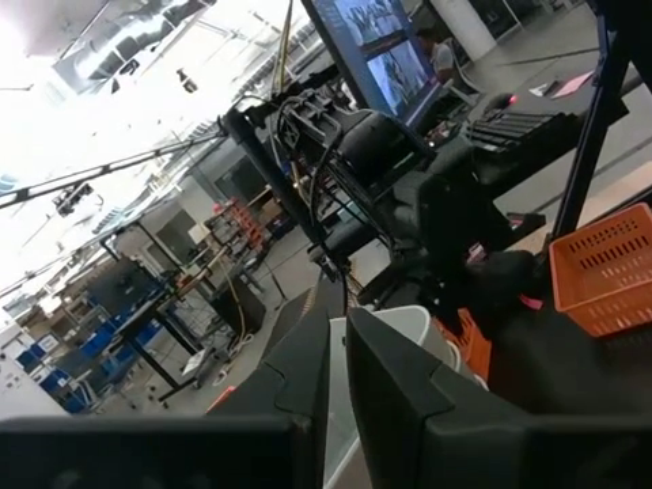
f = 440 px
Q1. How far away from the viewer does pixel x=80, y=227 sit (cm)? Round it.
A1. roughly 476 centimetres

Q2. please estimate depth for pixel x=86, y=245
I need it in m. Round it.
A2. roughly 4.79 metres

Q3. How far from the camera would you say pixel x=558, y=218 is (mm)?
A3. roughly 602 millimetres

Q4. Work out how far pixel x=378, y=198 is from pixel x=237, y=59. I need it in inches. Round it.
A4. roughly 199 inches

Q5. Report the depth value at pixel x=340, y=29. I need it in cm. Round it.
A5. roughly 86 centimetres

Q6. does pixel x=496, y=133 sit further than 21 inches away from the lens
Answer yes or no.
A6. yes

